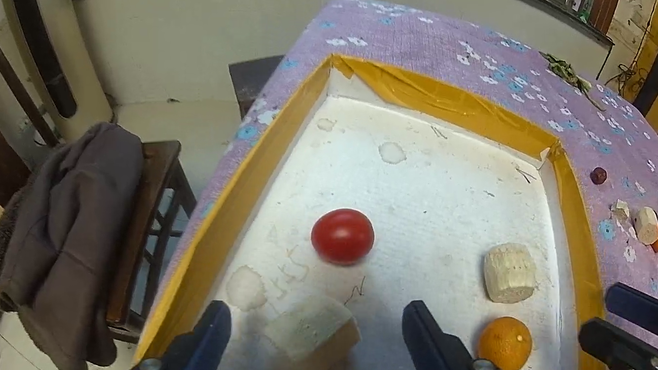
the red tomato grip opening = 1.3 inches
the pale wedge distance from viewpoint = 4.7 inches
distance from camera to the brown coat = 16.2 inches
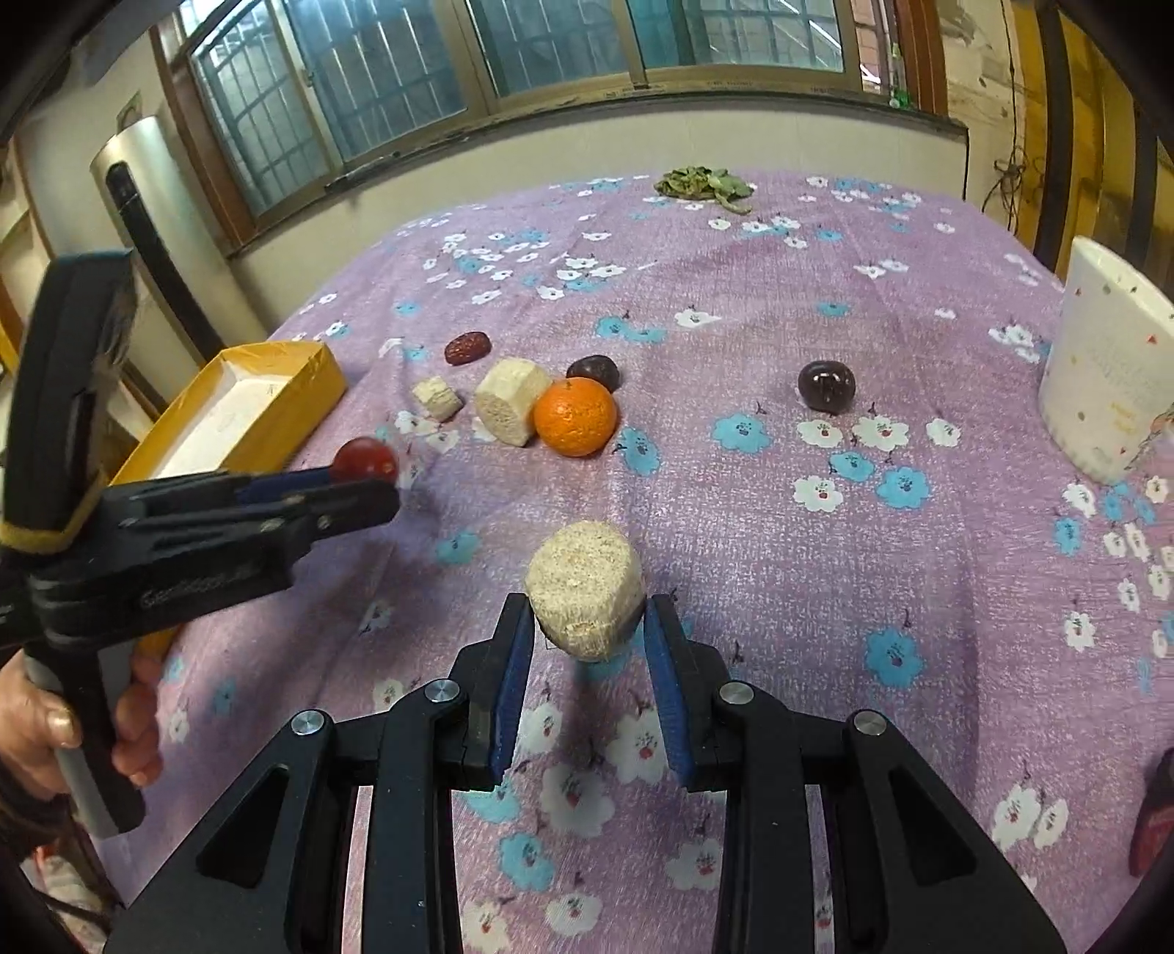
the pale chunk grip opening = 1.3 inches
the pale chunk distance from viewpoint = 4.4 inches
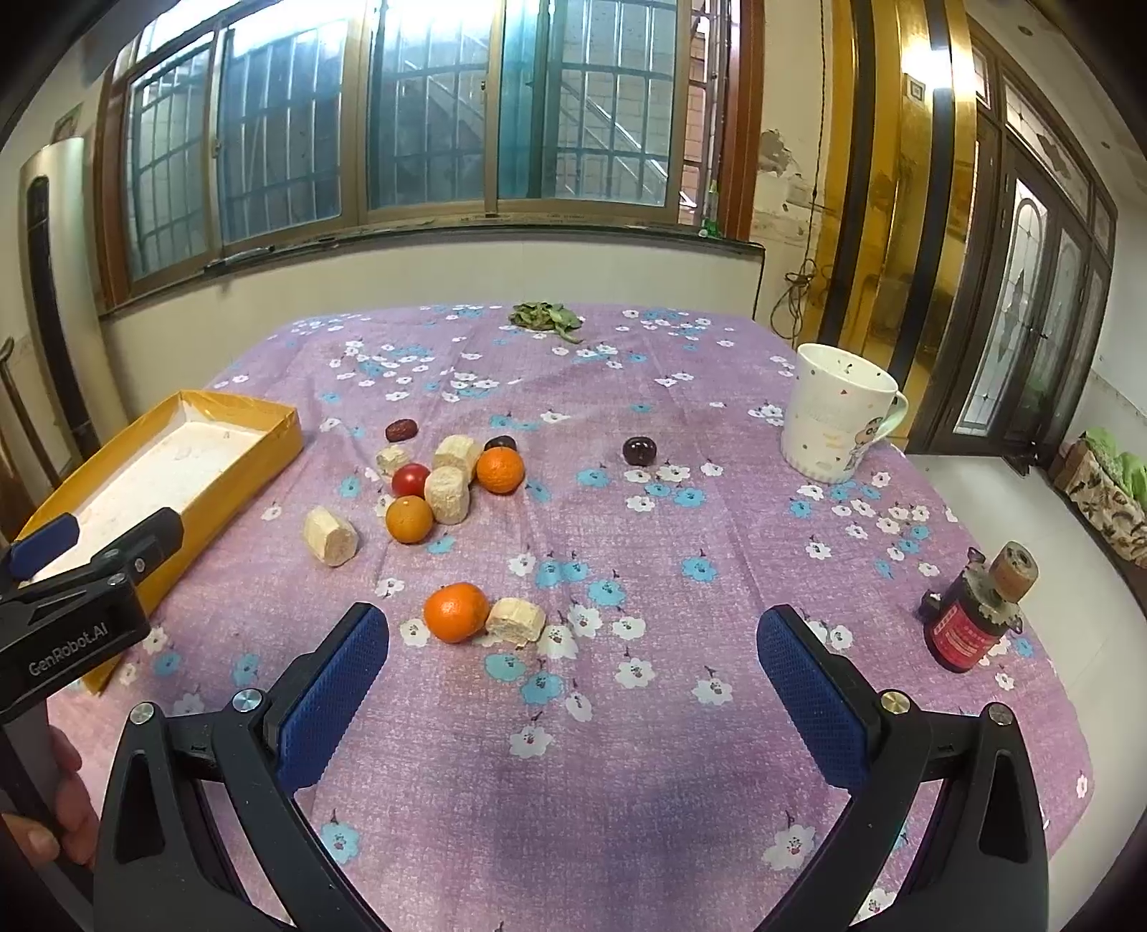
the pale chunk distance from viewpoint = 8.3 inches
